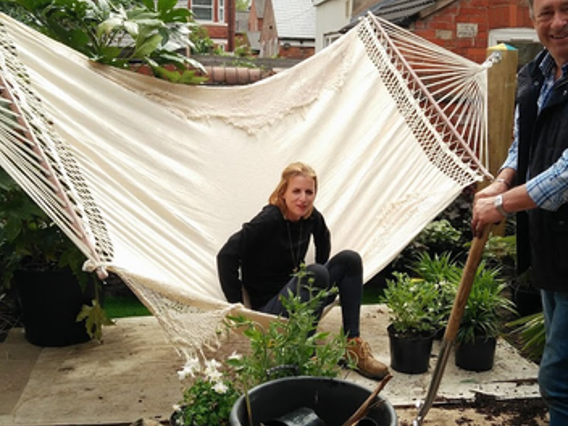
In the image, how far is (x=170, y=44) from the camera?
3102 mm

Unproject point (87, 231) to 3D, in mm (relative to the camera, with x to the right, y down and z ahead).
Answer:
(-573, 54, 2047)

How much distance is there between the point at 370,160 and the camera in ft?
10.1

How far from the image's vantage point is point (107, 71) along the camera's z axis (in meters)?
2.77

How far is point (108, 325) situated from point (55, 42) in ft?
3.81

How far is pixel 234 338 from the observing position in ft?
7.43

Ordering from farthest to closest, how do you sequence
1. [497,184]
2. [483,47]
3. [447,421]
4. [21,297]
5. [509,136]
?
[483,47], [509,136], [21,297], [447,421], [497,184]

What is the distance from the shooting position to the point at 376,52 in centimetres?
331

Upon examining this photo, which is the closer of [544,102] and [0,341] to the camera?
[544,102]

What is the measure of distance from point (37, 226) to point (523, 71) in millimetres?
1934

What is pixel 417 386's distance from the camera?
2511 millimetres

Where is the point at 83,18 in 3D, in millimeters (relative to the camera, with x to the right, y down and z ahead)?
(-846, -822, 2931)

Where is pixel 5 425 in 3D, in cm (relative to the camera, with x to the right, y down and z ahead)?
(-88, 67, 224)

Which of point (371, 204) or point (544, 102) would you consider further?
point (371, 204)

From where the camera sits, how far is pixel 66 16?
2.94 m

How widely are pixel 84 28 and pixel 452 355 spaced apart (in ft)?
6.76

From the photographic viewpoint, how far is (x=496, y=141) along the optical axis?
373cm

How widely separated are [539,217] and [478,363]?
3.93 feet

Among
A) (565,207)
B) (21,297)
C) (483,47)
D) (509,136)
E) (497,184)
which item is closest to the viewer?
(565,207)

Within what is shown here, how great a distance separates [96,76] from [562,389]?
2.01m

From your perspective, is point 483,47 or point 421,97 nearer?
point 421,97

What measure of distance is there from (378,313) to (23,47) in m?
1.94

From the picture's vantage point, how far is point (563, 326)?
61.1 inches
